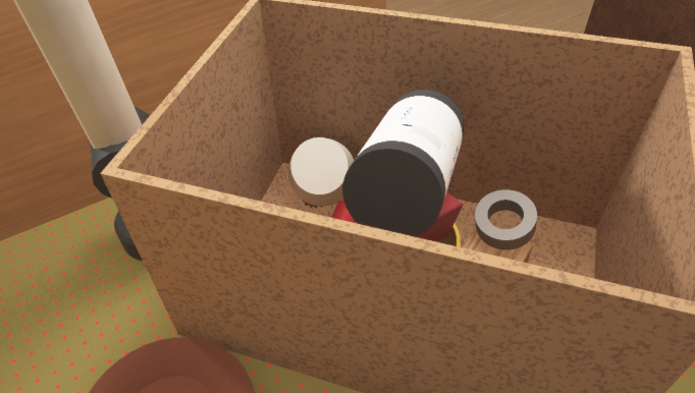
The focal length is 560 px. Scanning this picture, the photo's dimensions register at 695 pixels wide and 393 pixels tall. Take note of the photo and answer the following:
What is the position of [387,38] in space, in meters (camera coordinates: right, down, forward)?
(0.037, -0.147, 0.527)

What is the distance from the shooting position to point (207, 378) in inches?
19.64

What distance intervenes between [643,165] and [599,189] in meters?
0.09

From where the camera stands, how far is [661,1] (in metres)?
0.86

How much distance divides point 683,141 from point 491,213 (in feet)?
0.60

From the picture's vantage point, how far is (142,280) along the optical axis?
22.89 inches

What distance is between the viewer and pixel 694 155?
37.6 cm

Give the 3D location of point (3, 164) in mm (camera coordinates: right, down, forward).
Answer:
(-561, -52, 887)

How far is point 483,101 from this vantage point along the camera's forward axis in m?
0.54

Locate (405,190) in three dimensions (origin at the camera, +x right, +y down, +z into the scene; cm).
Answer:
(3.8, -0.4, 37.8)

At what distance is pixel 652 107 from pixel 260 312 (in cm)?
37.6

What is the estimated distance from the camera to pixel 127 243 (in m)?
0.58

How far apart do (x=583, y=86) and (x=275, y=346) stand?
1.156 feet

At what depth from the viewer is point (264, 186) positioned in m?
0.65

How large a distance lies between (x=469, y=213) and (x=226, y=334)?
298 millimetres

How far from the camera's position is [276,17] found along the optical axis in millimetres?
547

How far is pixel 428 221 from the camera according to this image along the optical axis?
38.3cm

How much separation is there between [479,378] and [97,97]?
0.38 m
